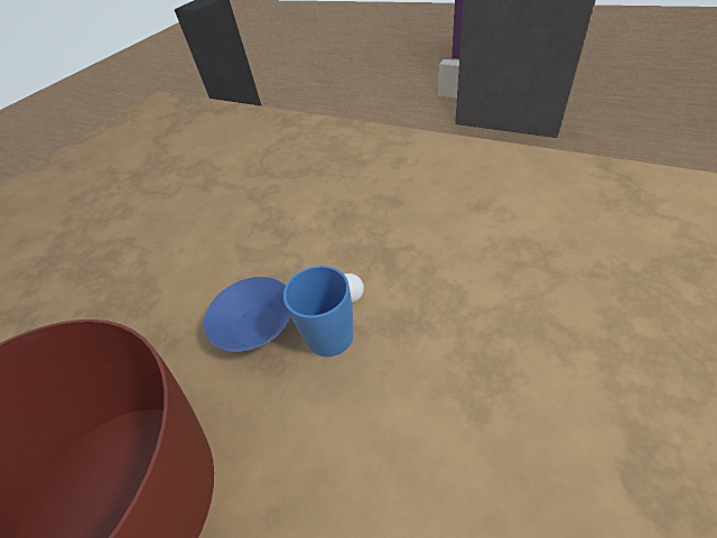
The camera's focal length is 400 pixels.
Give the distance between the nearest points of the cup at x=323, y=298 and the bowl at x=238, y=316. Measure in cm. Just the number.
1.0
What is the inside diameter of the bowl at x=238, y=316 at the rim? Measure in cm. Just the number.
11.4
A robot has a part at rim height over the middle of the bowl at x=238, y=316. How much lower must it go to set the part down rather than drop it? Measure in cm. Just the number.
3.3
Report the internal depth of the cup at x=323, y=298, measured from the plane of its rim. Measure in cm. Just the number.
9.0
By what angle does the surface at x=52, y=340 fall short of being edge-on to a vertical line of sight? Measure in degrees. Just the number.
4
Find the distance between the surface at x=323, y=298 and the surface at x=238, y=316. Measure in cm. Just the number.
12.9
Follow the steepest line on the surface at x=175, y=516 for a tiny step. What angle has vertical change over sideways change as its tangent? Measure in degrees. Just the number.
81
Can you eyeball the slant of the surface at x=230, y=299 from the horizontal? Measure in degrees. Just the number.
51
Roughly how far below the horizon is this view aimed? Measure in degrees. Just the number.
47
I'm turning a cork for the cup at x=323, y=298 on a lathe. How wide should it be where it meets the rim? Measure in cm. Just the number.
6.8
